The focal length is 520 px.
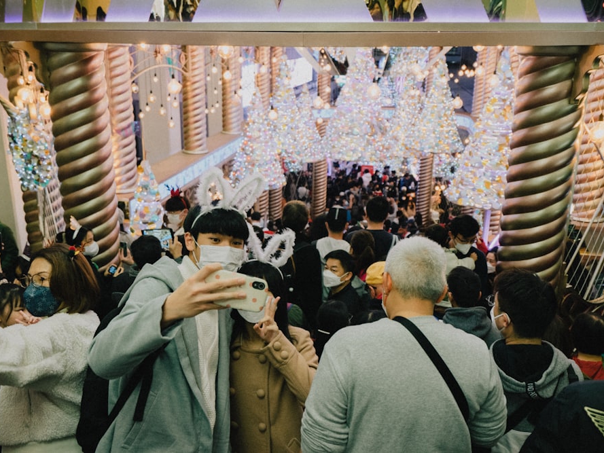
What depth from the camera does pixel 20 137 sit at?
3.94 m

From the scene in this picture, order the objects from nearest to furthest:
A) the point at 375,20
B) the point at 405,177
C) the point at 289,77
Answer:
the point at 375,20, the point at 289,77, the point at 405,177

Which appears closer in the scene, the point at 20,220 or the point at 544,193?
the point at 544,193

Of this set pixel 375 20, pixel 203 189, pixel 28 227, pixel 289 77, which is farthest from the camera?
pixel 289 77

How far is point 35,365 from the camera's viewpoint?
5.01 ft

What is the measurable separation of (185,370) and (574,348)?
2099mm

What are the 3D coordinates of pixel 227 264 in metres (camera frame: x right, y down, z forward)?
(-0.23, 0.12, 1.60)

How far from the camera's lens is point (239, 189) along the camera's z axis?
166 centimetres

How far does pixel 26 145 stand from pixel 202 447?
3317mm

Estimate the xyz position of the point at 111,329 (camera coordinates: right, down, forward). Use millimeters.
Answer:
(-497, 269, 1342)

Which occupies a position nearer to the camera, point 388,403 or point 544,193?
point 388,403

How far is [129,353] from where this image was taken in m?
1.29

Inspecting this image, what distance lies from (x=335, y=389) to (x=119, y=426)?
2.06 ft

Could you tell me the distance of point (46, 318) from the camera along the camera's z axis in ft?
5.90

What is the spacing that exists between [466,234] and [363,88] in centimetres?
668

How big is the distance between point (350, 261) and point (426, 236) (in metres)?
1.82

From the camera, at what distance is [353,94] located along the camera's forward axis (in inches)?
391

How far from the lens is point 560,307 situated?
3.16 meters

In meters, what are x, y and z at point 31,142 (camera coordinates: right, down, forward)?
(-2.08, -0.65, 3.96)

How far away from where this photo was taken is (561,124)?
311 cm

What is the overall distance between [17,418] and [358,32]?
2462mm

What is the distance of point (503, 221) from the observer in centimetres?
335

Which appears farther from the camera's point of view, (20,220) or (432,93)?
(432,93)
